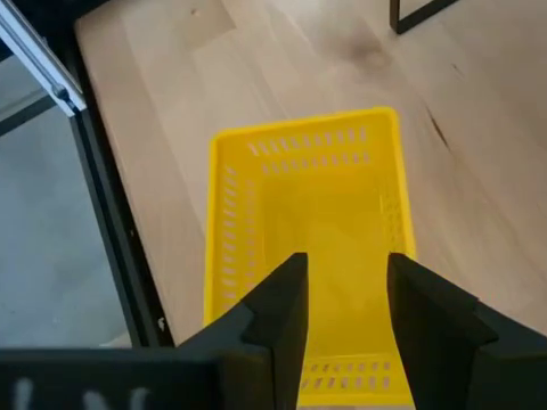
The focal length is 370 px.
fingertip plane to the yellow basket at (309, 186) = 0.15m
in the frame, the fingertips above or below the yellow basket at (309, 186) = below
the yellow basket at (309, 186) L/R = left
